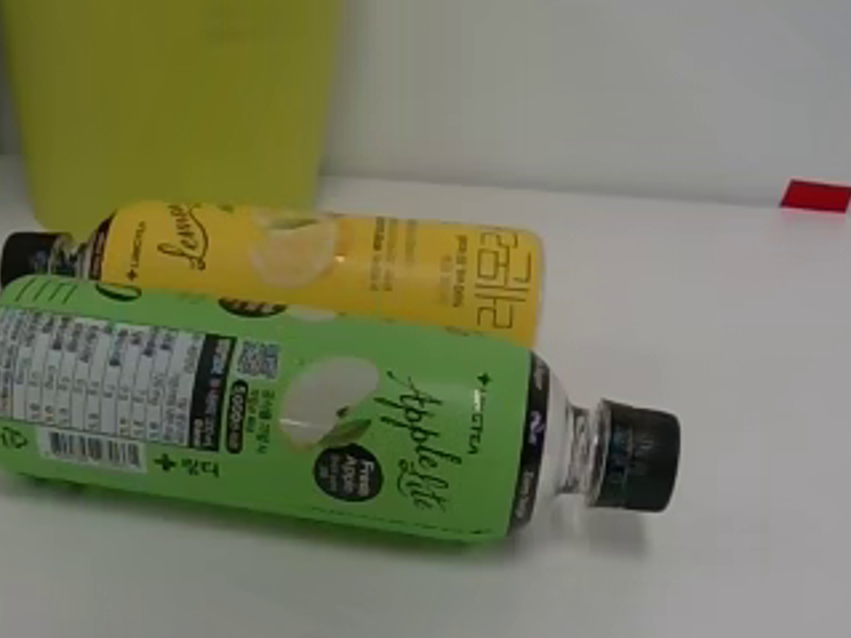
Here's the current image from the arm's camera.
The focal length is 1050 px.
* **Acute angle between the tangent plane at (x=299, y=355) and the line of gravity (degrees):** 58 deg
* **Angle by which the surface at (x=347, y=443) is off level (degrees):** 76 deg
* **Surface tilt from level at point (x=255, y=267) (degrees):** 50 deg
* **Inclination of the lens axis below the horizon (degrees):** 22 deg
